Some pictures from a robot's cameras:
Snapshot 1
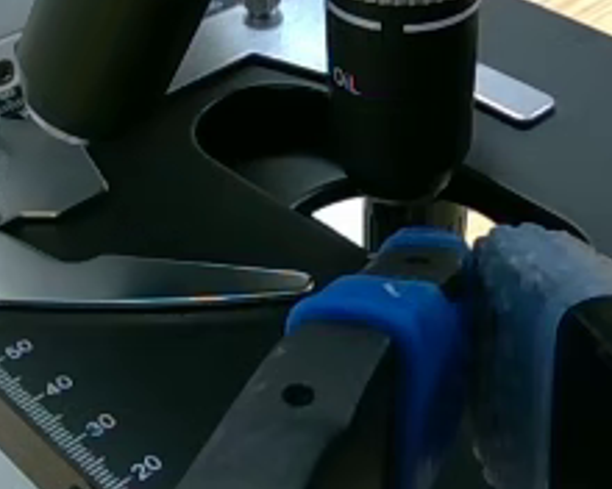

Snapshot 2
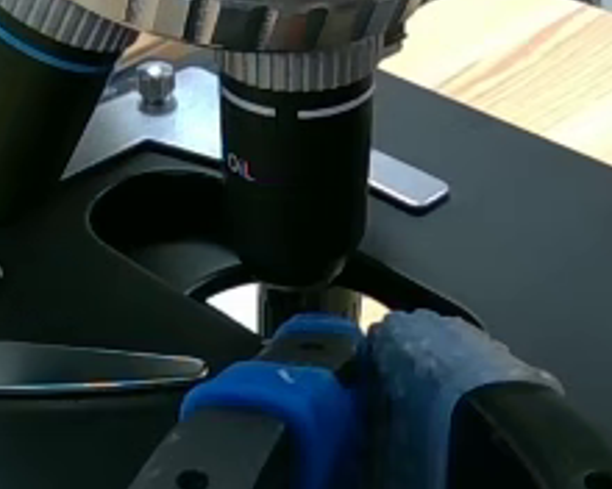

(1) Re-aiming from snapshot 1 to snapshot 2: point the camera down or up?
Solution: up
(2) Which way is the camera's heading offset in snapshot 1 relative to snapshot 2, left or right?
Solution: left
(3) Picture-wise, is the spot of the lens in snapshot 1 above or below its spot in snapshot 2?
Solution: above
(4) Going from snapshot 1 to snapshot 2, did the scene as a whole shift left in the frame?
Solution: yes
